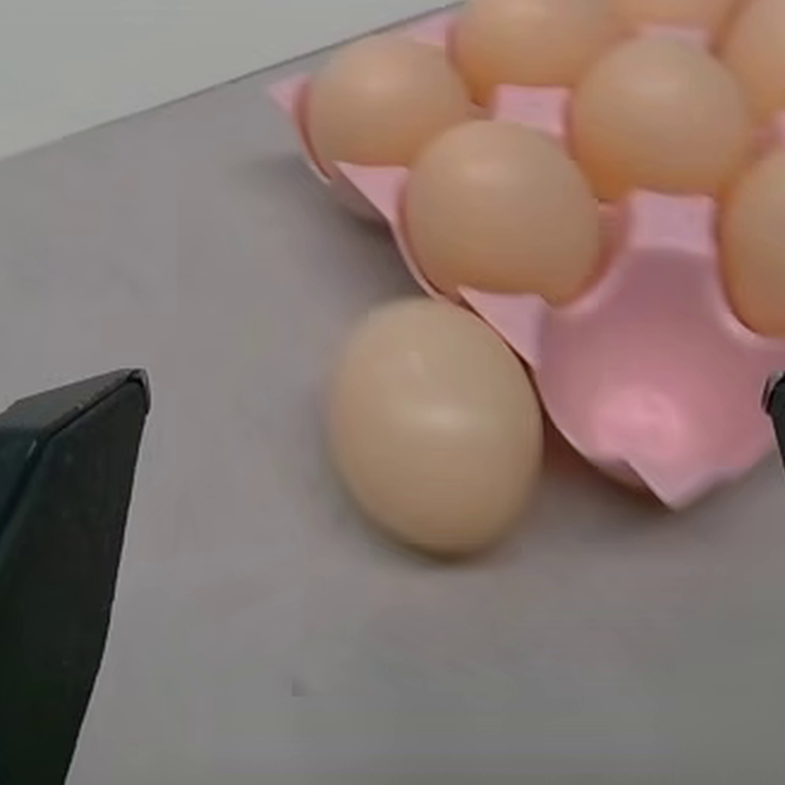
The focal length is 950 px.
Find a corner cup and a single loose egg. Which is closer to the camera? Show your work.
Corner cup: pixel (666, 367), depth: about 19.4 cm
Single loose egg: pixel (434, 424), depth: about 16.3 cm
Depths: 16.3 < 19.4
Closer: single loose egg
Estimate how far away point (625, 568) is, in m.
0.18
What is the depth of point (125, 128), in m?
0.27
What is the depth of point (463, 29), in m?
0.23
